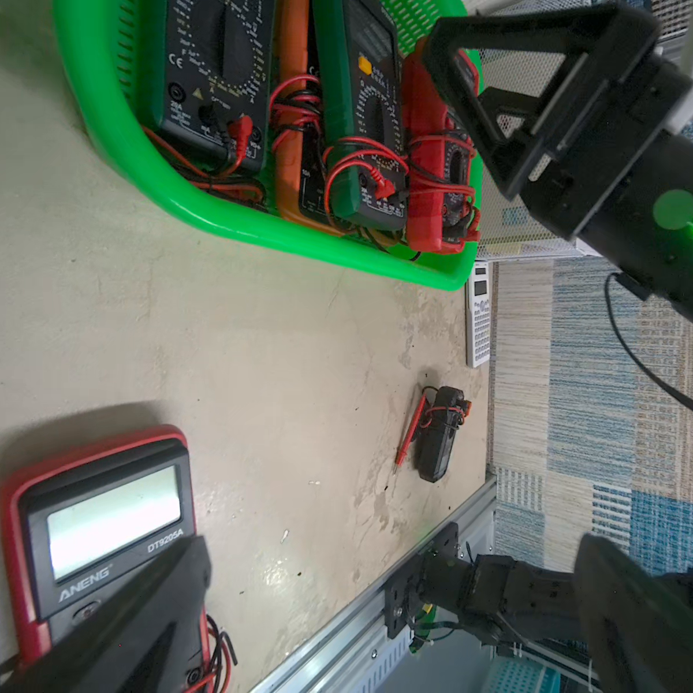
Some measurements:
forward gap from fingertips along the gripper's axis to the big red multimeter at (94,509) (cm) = 7.8
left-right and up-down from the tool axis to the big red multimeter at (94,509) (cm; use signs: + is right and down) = [-15.3, 7.6]
